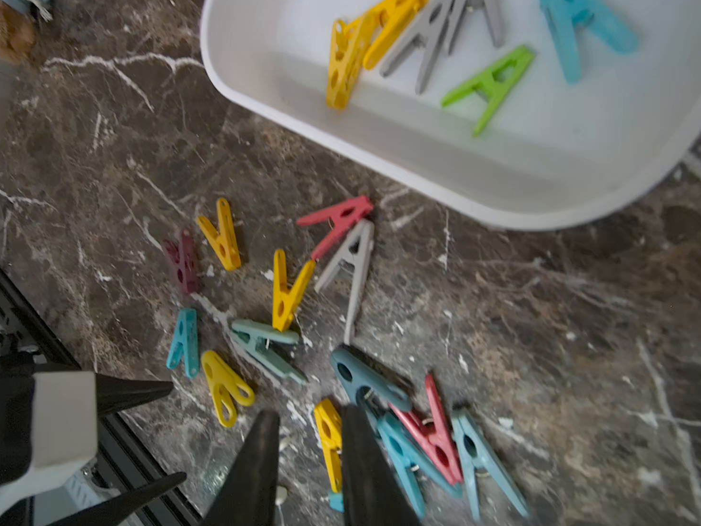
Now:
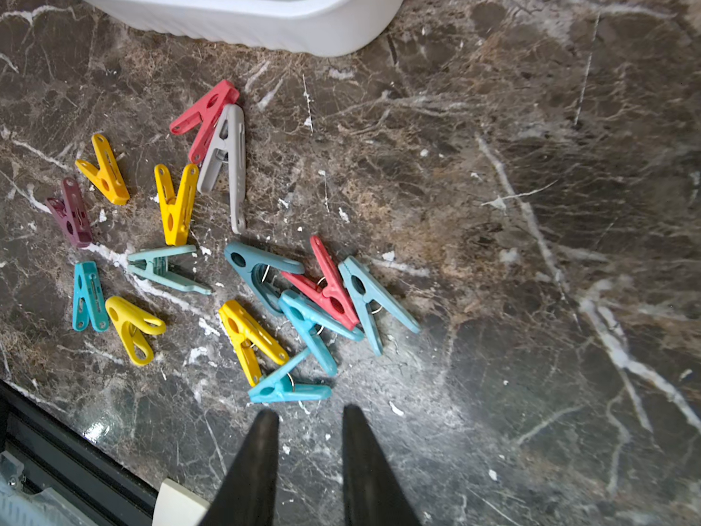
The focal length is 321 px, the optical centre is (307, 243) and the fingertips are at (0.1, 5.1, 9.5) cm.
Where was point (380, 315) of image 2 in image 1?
[484, 477]
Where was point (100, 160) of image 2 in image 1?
[221, 225]
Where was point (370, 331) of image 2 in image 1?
[473, 495]
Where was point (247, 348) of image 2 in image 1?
[335, 453]
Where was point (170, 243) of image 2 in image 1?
[276, 327]
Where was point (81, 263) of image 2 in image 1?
[184, 308]
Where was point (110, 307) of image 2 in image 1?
[206, 362]
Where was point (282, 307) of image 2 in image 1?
[381, 433]
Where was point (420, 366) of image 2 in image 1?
out of view
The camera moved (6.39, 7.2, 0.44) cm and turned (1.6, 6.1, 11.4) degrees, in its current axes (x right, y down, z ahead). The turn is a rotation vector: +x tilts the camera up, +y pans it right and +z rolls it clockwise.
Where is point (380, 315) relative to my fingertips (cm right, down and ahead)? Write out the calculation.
Match in image 1: (484, 477)
Lens distortion: small, but non-square pixels can throw off triangulation
Depth ~ 19.4 cm
Right of the camera ~ 4.4 cm
Down from the camera ~ 4.1 cm
Offset = (right, down, depth) - fingertips = (4.4, 4.1, 19.4) - (0.1, 5.1, 9.5) = (4.3, -1.0, 9.9) cm
Would the fingertips close on that exact spot? no
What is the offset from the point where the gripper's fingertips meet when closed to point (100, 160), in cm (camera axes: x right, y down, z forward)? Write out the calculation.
Match in image 1: (221, 225)
Lens distortion: small
Corrected for the turn = (221, 225) rotated by (-1.6, -6.1, -11.4) degrees = (182, 255)
Parallax in y = 255 - 160 = 95 px
Pixels from centre = 255 - 243 = 12 px
Depth = (focal length * move down - pixels from centre * move ahead) / parallax = (321 * 7.2 - 12 * 0.44) / 95 = (2311.2 - 5.28) / 95 = 2305.92 / 95 = 24.3 cm
Right of the camera ~ -15.8 cm
Down from the camera ~ -5.8 cm
Offset = (right, down, depth) - fingertips = (-15.8, -5.8, 24.3) - (0.1, 5.1, 9.5) = (-15.9, -10.9, 14.8) cm
Would the fingertips close on that exact spot? no
